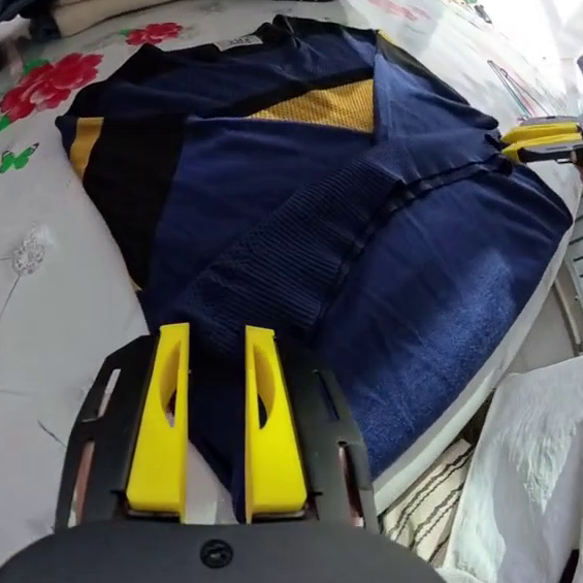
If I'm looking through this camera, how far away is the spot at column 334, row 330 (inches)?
8.3 in.
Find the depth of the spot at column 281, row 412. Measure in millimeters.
81 mm.
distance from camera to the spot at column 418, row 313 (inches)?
8.9 in.
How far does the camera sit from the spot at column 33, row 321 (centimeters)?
16.9 cm.
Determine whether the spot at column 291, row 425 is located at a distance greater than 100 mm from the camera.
No.
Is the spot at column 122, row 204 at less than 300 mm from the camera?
Yes.
